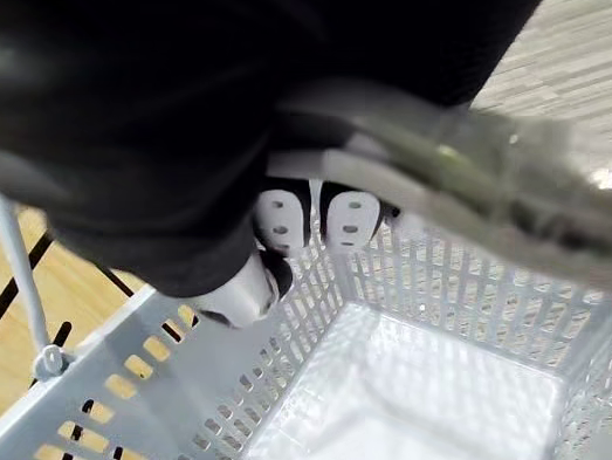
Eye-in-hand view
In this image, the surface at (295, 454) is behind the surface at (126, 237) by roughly 8.9 in.
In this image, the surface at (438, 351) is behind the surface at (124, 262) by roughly 10.4 in.
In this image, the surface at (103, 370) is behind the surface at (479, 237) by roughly 3.4 in.
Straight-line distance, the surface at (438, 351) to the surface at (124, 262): 12.9 in.
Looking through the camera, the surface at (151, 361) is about 7.5 in away.
